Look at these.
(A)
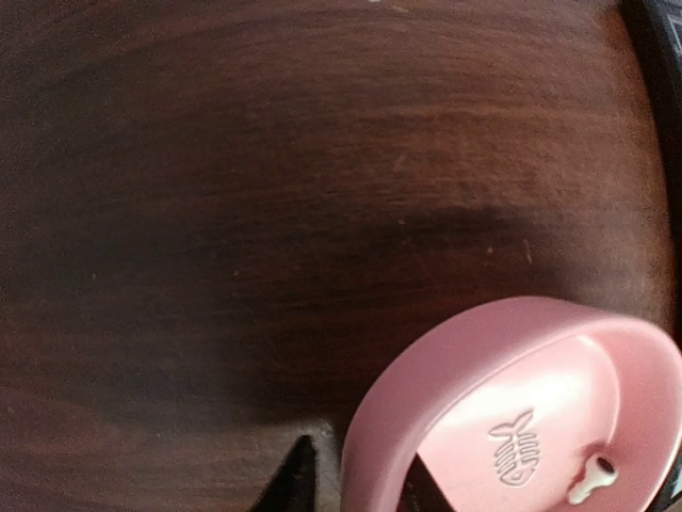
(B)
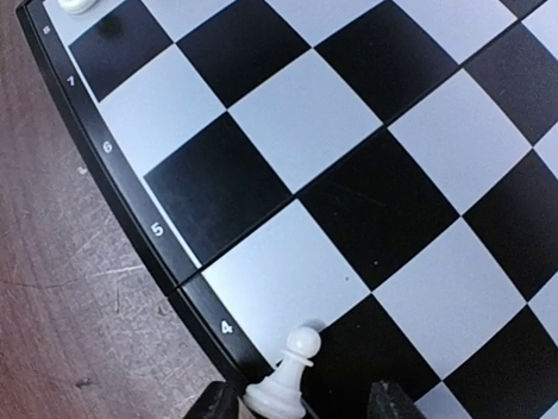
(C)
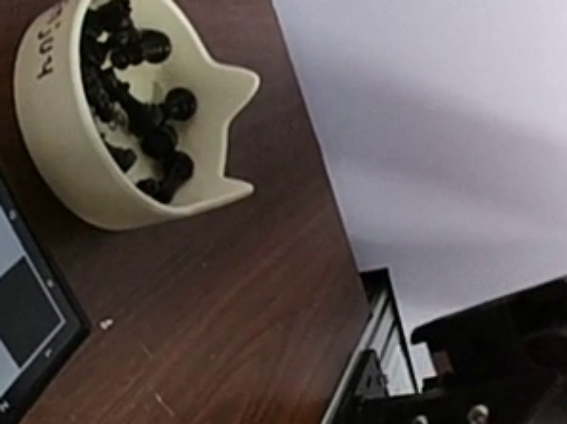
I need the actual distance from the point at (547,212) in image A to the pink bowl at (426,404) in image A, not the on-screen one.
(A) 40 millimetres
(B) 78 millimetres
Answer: B
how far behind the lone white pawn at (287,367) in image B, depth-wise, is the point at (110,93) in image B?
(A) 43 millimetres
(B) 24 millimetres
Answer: B
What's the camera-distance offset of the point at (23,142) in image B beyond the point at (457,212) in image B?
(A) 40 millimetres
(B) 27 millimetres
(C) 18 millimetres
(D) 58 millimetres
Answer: A
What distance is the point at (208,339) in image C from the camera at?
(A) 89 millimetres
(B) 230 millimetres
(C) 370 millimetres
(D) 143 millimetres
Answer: C
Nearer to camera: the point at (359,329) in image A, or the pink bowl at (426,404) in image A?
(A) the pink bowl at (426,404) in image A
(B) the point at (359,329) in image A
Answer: A
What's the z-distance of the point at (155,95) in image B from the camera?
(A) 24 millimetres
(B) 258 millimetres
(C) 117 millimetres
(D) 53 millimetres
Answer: C
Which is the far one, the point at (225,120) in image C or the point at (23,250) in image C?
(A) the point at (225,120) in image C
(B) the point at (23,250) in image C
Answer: A
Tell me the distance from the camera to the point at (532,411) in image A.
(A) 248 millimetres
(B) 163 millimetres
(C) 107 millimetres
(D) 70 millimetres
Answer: C
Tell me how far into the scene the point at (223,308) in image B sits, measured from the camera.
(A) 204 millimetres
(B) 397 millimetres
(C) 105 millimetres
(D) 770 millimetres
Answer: C
